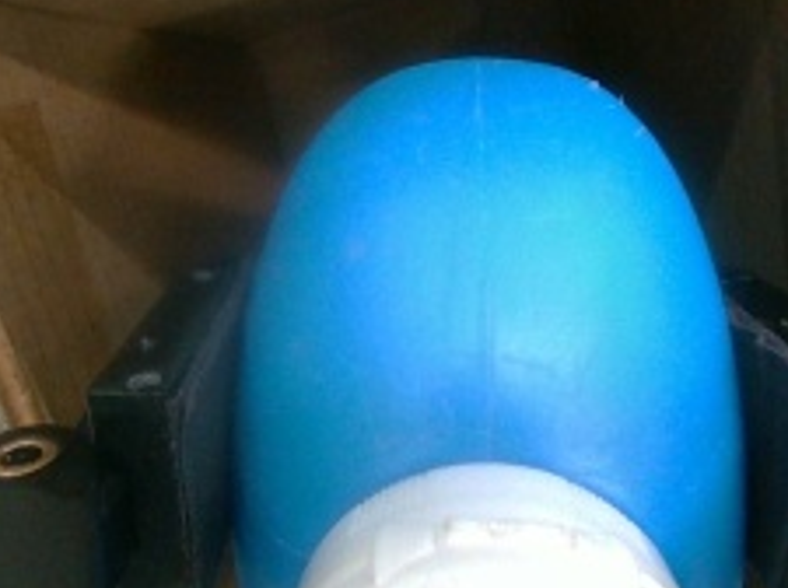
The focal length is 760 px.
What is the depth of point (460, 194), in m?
0.077
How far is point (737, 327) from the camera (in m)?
0.083
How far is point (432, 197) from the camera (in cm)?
7.8
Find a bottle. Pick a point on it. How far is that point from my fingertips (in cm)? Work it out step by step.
Where the fingertips would meet: at (453, 311), depth ~ 11.4 cm
Bottle: at (488, 330), depth ~ 7.2 cm
Forward = object depth - fingertip depth = 7.2 - 11.4 = -4.2 cm
Right of the fingertips ~ 0.0 cm
Down from the fingertips ~ -0.1 cm
Distance = sqrt(forward**2 + right**2 + down**2) = sqrt((-4.2)**2 + 0.0**2 + (-0.1)**2) = 4.2 cm
